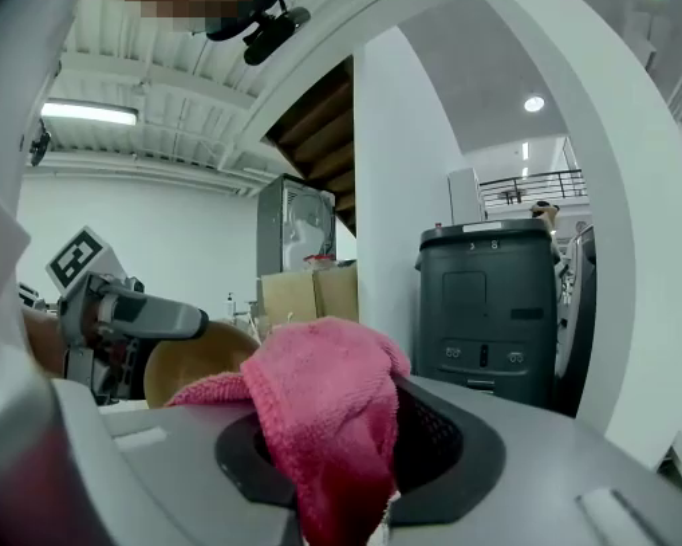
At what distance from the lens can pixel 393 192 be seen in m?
1.000

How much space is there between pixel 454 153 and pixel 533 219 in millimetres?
2406

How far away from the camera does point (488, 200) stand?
417.1 cm

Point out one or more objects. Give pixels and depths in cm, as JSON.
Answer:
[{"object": "pink cloth", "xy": [326, 421], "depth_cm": 6.5}]

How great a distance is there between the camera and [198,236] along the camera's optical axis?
2.756 meters

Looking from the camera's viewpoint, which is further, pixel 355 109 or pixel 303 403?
pixel 355 109

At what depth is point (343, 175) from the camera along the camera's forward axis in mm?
2274

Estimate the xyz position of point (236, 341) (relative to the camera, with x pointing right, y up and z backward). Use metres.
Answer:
(-0.090, -0.057, -0.161)

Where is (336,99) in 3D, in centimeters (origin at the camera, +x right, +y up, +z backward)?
(-7.3, 149.9, -146.7)

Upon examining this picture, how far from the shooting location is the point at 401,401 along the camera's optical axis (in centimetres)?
8.2

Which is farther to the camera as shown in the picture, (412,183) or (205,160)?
(205,160)

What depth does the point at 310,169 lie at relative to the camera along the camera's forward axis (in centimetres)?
237.7

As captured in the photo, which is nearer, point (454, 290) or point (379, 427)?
point (379, 427)

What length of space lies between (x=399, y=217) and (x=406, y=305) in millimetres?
468

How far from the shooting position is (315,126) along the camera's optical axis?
1.830m

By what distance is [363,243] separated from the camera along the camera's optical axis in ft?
2.879

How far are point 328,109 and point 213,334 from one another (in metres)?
2.112

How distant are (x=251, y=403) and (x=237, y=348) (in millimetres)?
99
